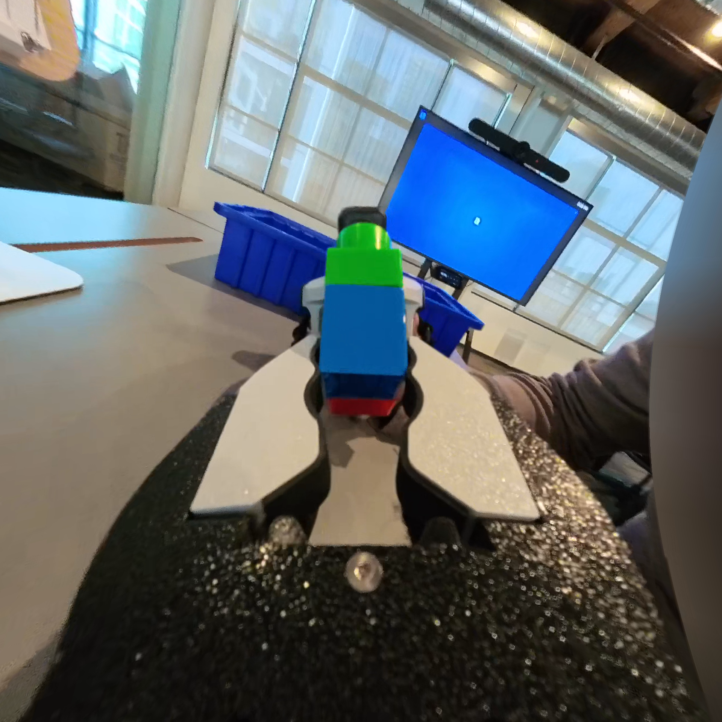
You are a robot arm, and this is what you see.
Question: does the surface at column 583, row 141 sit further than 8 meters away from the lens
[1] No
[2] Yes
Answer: 1

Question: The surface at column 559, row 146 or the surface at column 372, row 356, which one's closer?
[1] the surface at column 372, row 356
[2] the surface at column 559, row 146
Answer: 1

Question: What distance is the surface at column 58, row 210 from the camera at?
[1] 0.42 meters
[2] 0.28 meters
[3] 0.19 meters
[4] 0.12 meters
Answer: 1

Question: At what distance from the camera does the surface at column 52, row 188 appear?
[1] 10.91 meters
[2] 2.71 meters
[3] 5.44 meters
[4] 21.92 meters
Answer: 2

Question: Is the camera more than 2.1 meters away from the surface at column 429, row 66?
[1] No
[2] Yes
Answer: 2

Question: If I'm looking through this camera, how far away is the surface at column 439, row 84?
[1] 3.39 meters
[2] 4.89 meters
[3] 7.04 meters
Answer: 1

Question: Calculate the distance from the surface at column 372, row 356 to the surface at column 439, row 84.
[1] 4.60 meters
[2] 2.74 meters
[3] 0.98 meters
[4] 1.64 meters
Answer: 1

